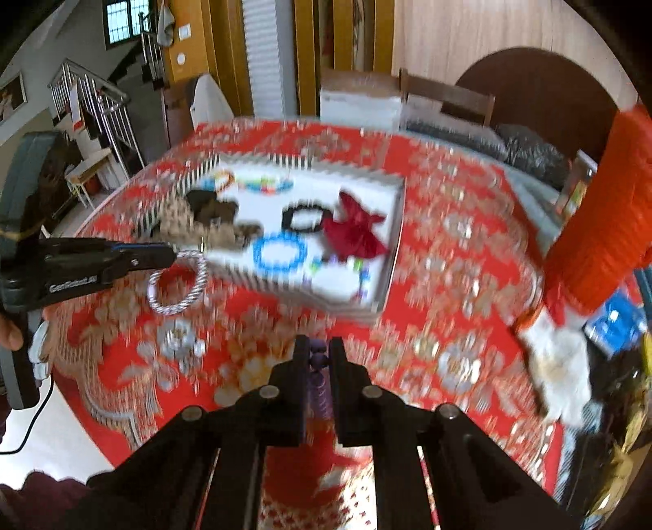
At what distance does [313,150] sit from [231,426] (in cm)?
50.8

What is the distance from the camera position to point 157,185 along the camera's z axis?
1.382 feet

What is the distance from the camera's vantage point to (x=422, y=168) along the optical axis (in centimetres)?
42.0

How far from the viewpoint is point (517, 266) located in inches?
10.47

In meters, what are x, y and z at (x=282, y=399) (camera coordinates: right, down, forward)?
(-0.011, 0.039, 0.074)

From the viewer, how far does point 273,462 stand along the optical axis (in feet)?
0.503

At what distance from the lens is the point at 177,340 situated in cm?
21.7

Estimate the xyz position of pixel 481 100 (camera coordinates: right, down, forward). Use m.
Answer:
(0.636, -0.682, 0.606)

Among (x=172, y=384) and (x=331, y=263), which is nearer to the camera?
(x=172, y=384)

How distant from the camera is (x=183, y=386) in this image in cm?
18.9

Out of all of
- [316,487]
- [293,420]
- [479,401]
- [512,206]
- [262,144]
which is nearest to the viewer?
[293,420]

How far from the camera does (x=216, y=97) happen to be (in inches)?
36.42

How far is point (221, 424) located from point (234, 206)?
30.2 centimetres

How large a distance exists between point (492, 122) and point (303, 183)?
2.968ft

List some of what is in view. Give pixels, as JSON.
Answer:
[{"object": "purple round-bead bracelet", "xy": [318, 358]}]

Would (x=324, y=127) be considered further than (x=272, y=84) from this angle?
No

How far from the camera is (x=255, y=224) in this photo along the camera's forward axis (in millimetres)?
283

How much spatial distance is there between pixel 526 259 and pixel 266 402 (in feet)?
1.297
